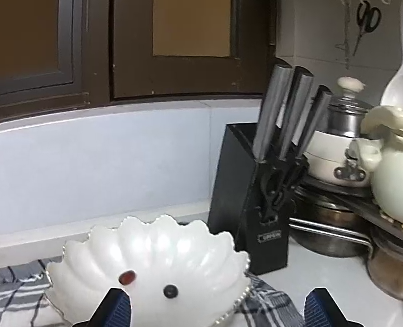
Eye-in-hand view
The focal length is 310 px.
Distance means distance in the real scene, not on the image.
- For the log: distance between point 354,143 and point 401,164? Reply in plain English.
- Looks like 7.3 cm.
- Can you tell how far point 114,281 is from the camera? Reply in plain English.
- I'd estimate 44.2 cm.
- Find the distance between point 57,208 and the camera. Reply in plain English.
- It's 51.4 cm away.
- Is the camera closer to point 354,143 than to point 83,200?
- yes
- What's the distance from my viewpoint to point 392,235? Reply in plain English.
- It's 39.3 cm away.
